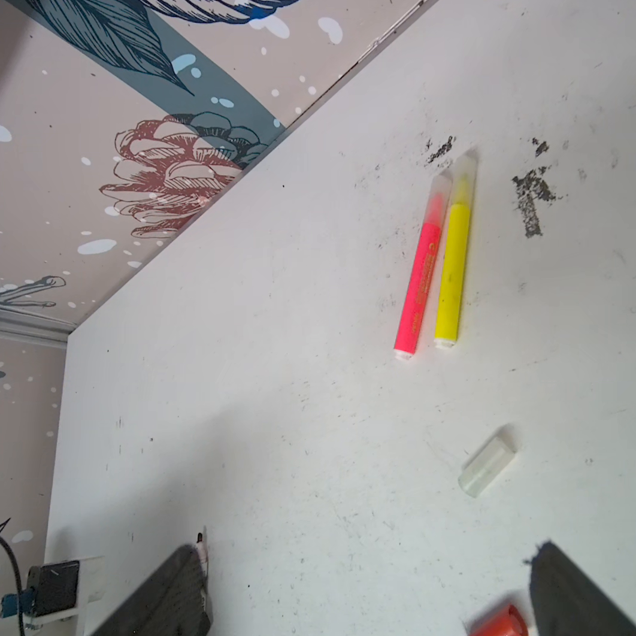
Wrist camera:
Q1. Gripper needs to face the red cap. What's the shift across and up/down in centimeters? Just the number. Count right and up as positive.
A1. (+7.5, -15.0)

Q2. What's the along-axis gap between the gripper tips and the red cap in centimeters? Just the number.
A2. 6.9

